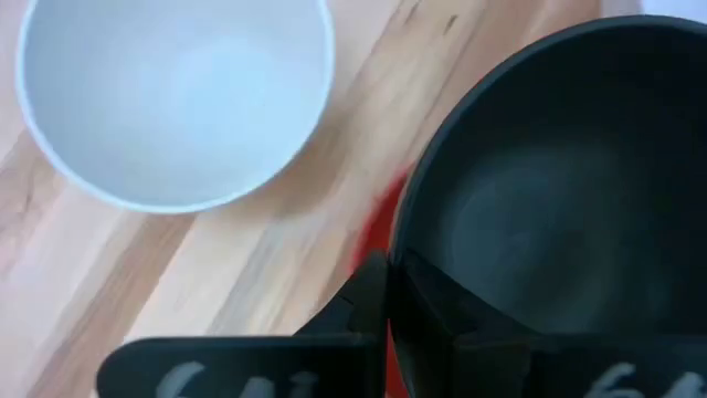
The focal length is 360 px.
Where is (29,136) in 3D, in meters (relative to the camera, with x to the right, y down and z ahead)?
(-0.220, -0.044, 0.237)

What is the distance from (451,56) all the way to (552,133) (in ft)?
0.425

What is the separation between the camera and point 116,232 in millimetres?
234

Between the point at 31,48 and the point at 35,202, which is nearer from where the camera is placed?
the point at 31,48

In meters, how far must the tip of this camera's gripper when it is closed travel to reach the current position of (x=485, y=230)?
0.052

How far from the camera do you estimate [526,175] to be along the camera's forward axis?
140mm

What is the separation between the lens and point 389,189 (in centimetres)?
23.5

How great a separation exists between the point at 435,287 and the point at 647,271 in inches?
4.63

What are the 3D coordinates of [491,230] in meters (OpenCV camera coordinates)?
(0.053, 0.011, 0.140)

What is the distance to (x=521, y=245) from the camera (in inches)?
5.56

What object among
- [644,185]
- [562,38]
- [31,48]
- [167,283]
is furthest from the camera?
[167,283]

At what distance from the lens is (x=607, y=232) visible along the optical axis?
0.142 meters

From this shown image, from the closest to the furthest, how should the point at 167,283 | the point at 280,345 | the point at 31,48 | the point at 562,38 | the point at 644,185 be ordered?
the point at 280,345 → the point at 562,38 → the point at 644,185 → the point at 31,48 → the point at 167,283

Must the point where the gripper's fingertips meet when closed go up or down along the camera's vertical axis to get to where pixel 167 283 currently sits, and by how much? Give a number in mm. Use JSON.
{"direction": "down", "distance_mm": 34}

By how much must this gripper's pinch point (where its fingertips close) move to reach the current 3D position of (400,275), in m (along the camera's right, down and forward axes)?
(0.001, -0.001, -0.019)

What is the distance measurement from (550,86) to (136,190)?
0.607ft

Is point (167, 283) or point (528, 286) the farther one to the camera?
point (167, 283)

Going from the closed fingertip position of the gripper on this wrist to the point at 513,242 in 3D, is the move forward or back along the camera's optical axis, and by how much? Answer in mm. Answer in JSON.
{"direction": "forward", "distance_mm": 32}

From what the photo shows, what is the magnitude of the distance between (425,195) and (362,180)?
11.1 cm

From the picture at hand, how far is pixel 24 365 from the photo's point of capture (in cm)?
22.9

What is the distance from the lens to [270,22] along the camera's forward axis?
23.9cm

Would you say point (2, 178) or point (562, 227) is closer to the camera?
point (562, 227)

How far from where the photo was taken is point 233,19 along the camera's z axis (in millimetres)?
242

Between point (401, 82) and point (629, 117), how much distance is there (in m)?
0.139

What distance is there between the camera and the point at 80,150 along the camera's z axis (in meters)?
0.174

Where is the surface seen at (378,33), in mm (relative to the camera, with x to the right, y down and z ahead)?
(15, -114, 242)

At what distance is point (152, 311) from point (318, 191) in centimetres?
13.3
